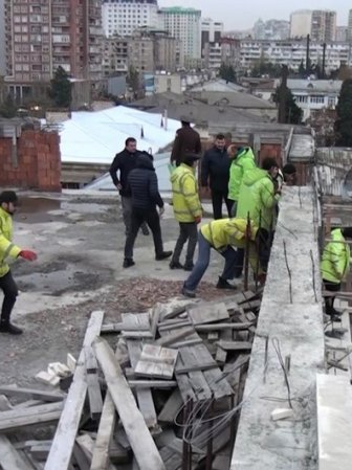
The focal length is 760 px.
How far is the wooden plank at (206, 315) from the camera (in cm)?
650.8
